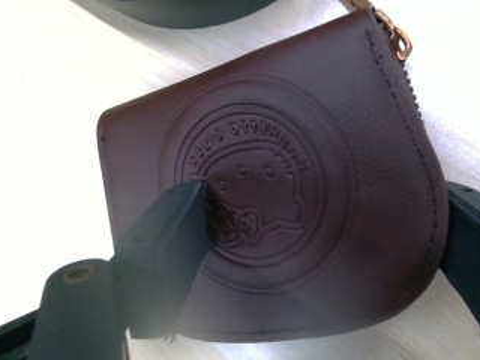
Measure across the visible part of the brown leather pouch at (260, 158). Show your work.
Actual size ≈ 8.4 cm
Endpoints: (224, 64), (329, 333)
Size in the image = √((329 - 224)² + (333 - 64)²) = 289 px
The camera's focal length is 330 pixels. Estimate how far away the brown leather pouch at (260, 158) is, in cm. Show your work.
Distance from the camera = focal length × actual size / size in the image = 330 × 8.4 / 289 = 9.6 cm
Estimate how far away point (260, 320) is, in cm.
10.0
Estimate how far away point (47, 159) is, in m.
0.156
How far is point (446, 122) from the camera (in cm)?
10.1
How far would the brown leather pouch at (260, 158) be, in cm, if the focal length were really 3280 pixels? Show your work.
Distance from the camera = focal length × actual size / size in the image = 3280 × 8.4 / 289 = 95.3 cm
